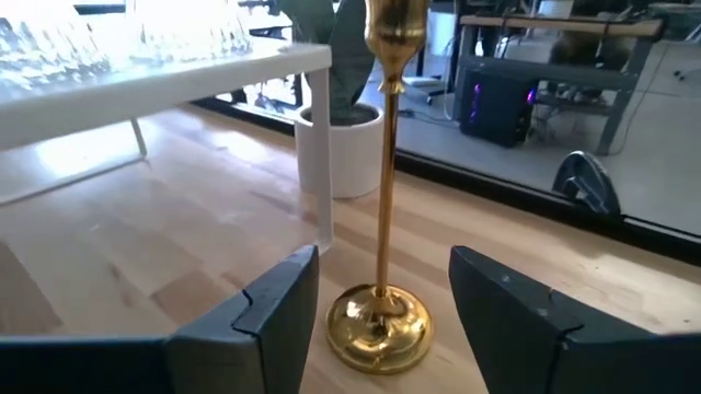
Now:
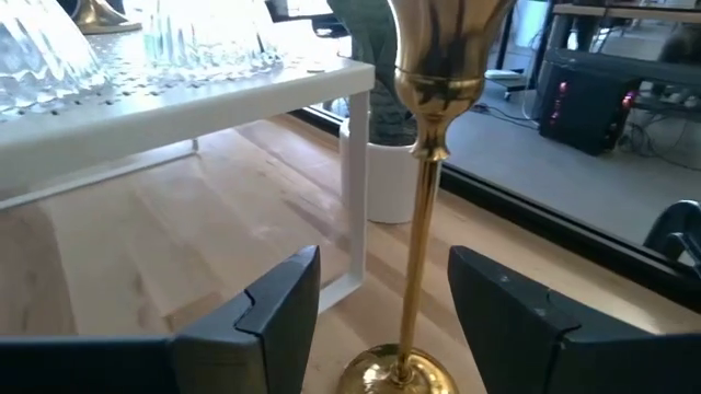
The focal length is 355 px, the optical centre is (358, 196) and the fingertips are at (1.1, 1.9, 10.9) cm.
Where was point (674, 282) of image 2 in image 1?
[573, 212]
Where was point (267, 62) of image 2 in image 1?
[237, 46]
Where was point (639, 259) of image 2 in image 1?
[547, 199]
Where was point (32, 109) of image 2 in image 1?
[38, 80]
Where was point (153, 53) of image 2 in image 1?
[134, 41]
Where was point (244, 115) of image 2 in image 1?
[227, 84]
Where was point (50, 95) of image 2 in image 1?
[55, 69]
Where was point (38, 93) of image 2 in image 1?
[44, 66]
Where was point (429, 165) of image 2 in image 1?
[391, 97]
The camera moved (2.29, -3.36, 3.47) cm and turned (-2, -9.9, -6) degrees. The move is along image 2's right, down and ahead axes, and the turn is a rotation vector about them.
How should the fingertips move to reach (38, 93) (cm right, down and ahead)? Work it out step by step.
Match in image 1: (44, 66)
Lens distortion: small
Without the rotation = (44, 66) rotated by (2, 9.9, 6) degrees = (150, 42)
Disparity in x = 150 − 38 = 112 px
Pixels from centre = 150 − 358 = -208 px
Depth = (focal length × move right − pixels from centre × move ahead) ÷ disparity = (355 × 2.29 − (-208) × 3.47) ÷ 112 = (812.95 − (-721.76)) ÷ 112 = 1534.71 ÷ 112 = 13.7 cm
Right of the camera ≈ -12.5 cm
Down from the camera ≈ -4.1 cm
Offset = (right, down, depth) − fingertips = (-12.5, -4.1, 13.7) − (1.1, 1.9, 10.9) = (-13.6, -6.0, 2.8) cm
Between the fingers? no
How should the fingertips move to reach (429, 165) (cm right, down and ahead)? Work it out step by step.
Match in image 1: (391, 97)
Lens distortion: small
Without the rotation = (391, 97) rotated by (2, 9.9, 6) degrees = (467, 87)
Disparity in y = 87 − 165 = -78 px
Pixels from centre = 87 − 196 = -109 px
Depth = (focal length × move down − pixels from centre × move ahead) ÷ disparity = (355 × (-3.36) − (-109) × 3.47) ÷ (-78) = (-1192.8 − (-378.23)) ÷ (-78) = -814.57 ÷ (-78) = 10.4 cm
Right of the camera = (x − centre x) × depth ÷ focal length = (429 − 358) × 10.4 ÷ 355 = 2.1 cm
Down from the camera = (y − centre y) × depth ÷ focal length = (165 − 196) × 10.4 ÷ 355 = -0.9 cm
Offset = (right, down, depth) − fingertips = (2.1, -0.9, 10.4) − (1.1, 1.9, 10.9) = (1.0, -2.8, -0.5) cm
Between the fingers? no
